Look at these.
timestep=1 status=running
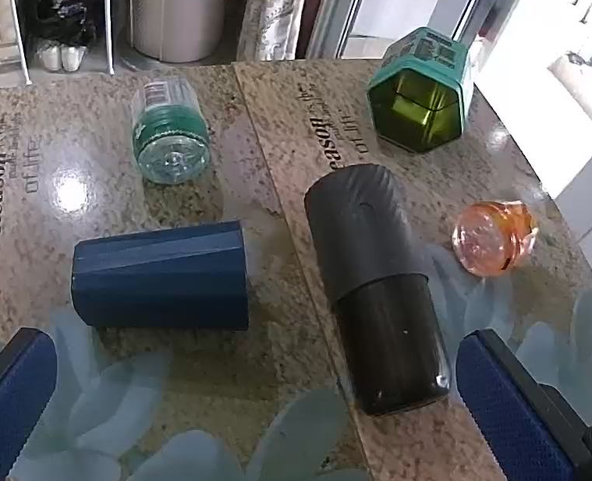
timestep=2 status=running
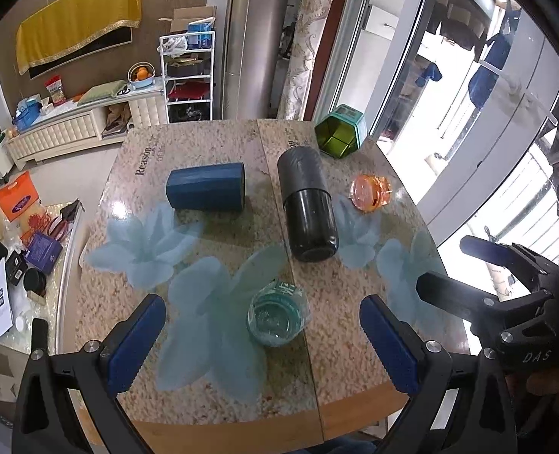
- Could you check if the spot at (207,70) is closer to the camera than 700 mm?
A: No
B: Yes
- A
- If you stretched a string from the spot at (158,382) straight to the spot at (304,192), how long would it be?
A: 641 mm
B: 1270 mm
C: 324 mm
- C
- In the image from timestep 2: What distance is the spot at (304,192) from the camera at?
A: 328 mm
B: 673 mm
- A
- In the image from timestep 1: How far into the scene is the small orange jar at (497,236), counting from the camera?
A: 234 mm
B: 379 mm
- B
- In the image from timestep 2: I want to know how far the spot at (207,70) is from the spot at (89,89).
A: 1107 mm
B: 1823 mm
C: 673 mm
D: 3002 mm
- A
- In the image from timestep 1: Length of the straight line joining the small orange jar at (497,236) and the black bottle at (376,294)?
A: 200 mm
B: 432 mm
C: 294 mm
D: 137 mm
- D
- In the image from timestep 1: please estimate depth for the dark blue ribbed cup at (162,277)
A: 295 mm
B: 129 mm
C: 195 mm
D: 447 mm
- A
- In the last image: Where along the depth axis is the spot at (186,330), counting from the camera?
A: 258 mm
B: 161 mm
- A
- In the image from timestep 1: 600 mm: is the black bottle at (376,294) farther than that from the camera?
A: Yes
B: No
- B
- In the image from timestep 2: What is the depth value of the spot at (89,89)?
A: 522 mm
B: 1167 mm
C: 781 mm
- B
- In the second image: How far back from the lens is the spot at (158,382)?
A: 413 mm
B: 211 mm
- B
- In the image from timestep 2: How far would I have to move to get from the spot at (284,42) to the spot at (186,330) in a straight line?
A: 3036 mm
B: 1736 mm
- B
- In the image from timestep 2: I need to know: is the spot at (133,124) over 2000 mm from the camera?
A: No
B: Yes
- A
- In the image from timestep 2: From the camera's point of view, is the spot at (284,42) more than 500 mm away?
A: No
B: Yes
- B
